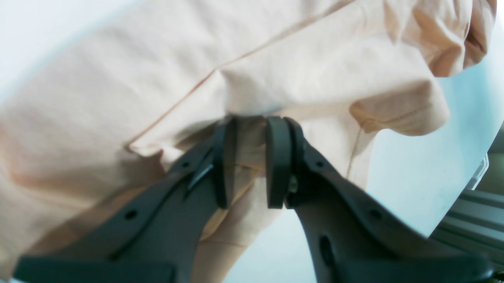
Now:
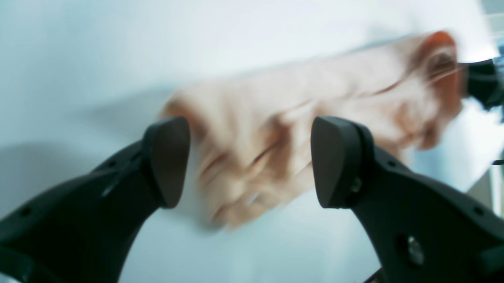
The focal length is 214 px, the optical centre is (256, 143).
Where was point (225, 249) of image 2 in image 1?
out of view
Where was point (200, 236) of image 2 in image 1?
out of view
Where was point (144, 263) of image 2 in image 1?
out of view
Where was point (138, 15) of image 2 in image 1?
out of view
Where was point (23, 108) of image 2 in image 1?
out of view
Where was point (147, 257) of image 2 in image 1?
out of view
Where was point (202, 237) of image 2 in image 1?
out of view
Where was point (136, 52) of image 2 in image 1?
out of view
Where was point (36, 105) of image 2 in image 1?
out of view
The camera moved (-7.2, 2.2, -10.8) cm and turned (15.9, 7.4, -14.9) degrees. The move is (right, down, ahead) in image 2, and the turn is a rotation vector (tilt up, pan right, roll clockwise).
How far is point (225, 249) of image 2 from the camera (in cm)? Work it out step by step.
Same point in image 1: out of view, so can't triangulate
Depth ≈ 17.7 cm
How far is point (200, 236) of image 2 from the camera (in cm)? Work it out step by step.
Same point in image 1: out of view, so can't triangulate
Depth ≈ 16.8 cm
